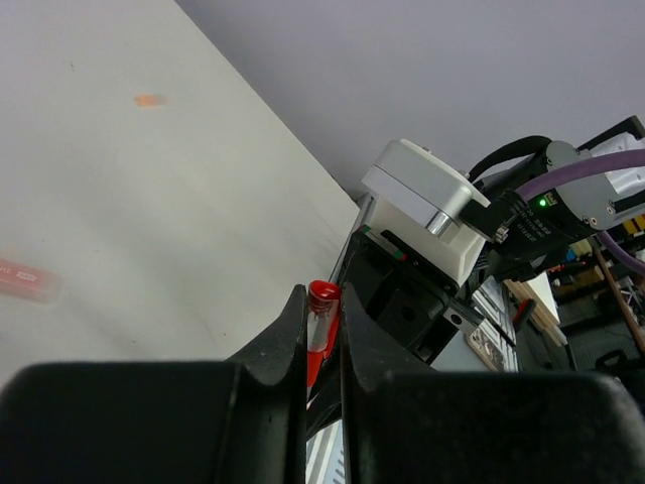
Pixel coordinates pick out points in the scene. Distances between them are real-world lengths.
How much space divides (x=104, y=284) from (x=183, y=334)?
0.290 ft

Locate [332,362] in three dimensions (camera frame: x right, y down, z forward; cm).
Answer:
(0.2, 6.5, 21.5)

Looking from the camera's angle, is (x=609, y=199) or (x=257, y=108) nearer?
(x=609, y=199)

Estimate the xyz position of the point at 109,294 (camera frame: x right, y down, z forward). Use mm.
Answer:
(-202, 47, 362)

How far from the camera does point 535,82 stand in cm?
64.2

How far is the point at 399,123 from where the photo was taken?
0.738m

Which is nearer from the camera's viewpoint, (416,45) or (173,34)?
(173,34)

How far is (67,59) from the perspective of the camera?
44.7 cm

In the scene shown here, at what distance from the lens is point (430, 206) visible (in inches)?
6.10

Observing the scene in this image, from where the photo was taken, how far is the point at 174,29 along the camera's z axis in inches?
24.57

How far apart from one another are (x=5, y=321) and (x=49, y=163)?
16.0 cm

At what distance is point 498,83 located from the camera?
657mm

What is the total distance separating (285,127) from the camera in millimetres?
732

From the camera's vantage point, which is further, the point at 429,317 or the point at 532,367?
the point at 532,367

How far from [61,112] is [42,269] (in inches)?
7.31

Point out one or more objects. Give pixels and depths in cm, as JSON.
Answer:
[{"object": "red pen cap", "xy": [323, 304], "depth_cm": 14.4}]

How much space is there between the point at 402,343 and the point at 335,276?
42.5 centimetres

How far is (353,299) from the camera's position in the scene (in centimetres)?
13.3
